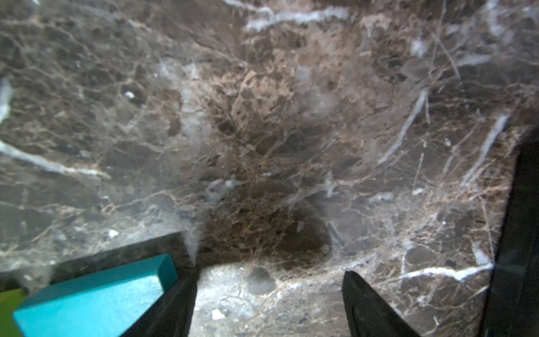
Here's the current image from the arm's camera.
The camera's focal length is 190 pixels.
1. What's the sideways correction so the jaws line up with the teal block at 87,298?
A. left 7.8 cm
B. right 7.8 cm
A.
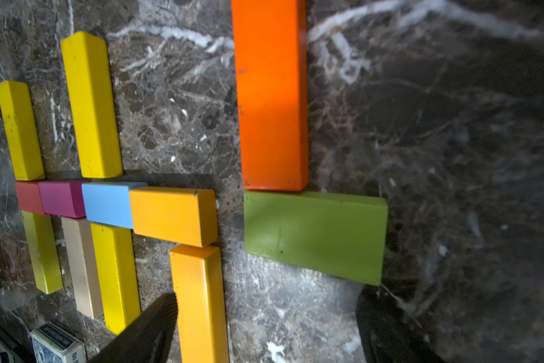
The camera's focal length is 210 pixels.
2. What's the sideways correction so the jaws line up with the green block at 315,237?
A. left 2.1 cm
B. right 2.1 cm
B.
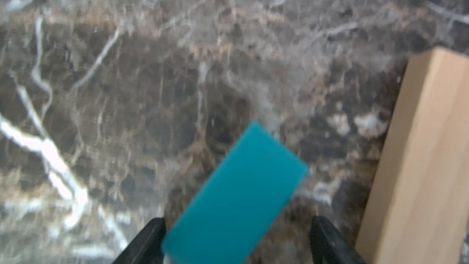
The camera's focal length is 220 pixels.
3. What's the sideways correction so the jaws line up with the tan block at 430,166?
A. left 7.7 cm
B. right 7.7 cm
B.
